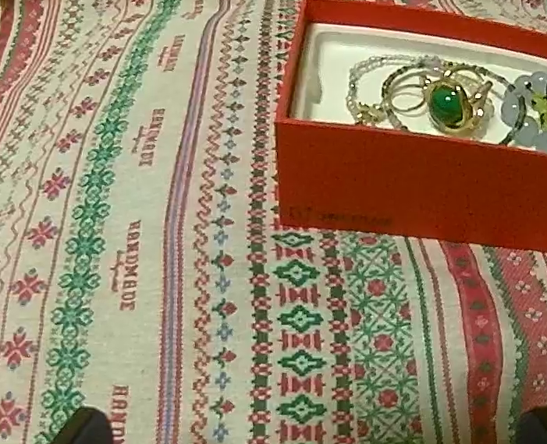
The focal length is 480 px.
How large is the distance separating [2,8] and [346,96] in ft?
1.095

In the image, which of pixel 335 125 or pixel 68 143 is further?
pixel 68 143

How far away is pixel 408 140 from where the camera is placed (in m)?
0.154

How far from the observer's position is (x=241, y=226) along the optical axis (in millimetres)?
200

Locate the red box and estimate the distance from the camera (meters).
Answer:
(476, 193), 0.169 meters

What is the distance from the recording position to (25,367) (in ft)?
0.565

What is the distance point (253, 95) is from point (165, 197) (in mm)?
79

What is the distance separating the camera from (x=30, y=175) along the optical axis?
234 mm

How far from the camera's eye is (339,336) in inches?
6.80

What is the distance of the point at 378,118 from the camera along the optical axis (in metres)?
0.187

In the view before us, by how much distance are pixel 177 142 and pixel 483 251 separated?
15.0 cm

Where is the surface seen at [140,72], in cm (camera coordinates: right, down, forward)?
(-7.9, -9.0, 26.9)

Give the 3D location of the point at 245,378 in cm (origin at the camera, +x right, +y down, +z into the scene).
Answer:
(-1.1, 5.6, 16.6)

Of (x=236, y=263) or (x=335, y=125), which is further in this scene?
(x=236, y=263)

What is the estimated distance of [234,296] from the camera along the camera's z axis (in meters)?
0.184

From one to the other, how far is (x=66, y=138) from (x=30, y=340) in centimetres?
11.4

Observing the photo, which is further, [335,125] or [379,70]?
[379,70]

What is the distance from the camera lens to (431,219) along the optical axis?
0.609 ft
